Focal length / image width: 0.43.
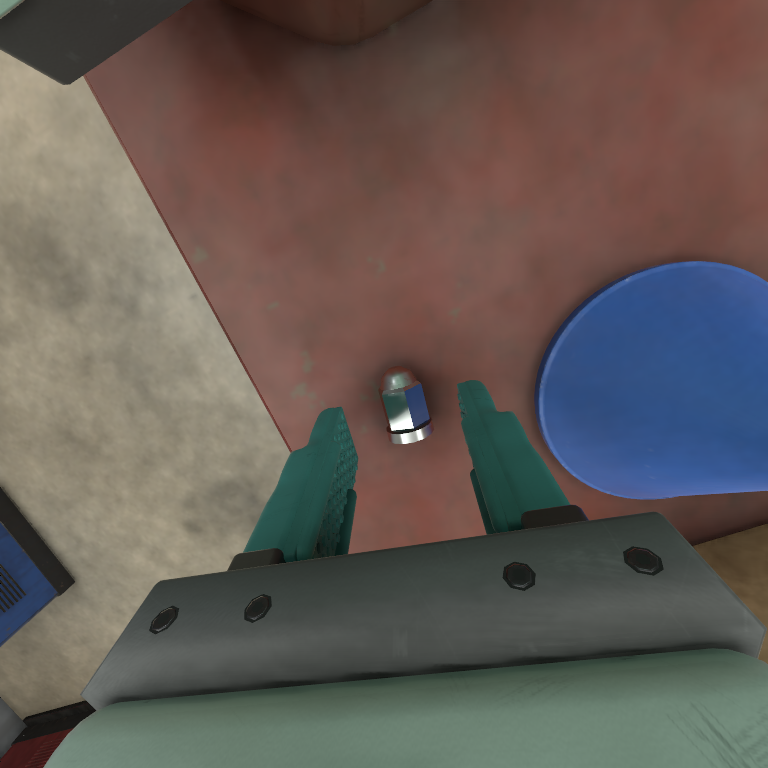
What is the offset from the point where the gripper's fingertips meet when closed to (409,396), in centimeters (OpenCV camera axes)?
(0.3, -1.1, 0.7)

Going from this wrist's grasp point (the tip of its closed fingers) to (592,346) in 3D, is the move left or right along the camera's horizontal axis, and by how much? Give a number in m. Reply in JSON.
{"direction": "right", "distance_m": 0.079}

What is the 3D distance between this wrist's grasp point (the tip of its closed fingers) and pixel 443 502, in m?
0.070

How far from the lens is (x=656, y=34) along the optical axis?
133mm

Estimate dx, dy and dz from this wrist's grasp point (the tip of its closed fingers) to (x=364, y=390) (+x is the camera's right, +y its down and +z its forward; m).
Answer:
(-0.019, -0.013, 0.029)

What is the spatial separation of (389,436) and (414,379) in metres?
0.030

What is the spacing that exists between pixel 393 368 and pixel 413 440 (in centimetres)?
3.5

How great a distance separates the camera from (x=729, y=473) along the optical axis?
0.382 ft

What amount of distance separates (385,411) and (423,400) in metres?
0.019

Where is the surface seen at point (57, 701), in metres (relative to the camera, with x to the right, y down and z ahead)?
(-1.603, 1.558, 1.727)

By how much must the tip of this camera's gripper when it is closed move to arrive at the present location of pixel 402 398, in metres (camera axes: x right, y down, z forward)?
(-0.001, -0.010, 0.006)

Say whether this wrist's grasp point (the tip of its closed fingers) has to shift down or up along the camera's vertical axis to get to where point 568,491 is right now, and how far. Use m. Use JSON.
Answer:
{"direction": "down", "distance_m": 0.041}

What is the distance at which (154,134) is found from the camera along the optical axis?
155 millimetres

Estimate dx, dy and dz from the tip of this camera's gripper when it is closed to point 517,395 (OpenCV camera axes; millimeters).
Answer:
(58, -11, 24)

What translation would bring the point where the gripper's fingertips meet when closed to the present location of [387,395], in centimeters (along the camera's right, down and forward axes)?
(-0.7, -1.2, 0.8)

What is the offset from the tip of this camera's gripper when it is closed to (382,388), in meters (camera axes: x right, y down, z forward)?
(-0.010, -0.015, 0.012)

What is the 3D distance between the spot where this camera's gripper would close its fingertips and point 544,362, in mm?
73

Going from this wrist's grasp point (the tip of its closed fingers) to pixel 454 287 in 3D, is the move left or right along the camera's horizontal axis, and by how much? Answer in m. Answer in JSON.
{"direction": "right", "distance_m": 0.024}

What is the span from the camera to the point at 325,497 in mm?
101

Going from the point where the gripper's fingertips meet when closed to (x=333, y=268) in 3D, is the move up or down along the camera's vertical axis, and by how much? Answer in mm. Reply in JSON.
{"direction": "up", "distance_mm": 71}
